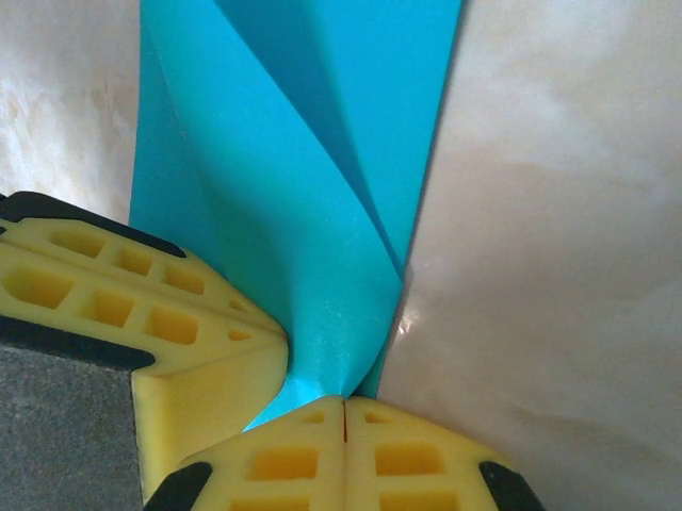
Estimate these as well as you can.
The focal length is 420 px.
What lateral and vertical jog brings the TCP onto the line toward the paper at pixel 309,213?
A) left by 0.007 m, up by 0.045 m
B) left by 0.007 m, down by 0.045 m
A
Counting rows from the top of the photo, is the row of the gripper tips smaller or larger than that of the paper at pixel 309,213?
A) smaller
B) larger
B
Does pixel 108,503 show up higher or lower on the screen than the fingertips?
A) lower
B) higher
A
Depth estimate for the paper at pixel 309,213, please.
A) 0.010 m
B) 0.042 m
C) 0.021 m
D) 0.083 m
D
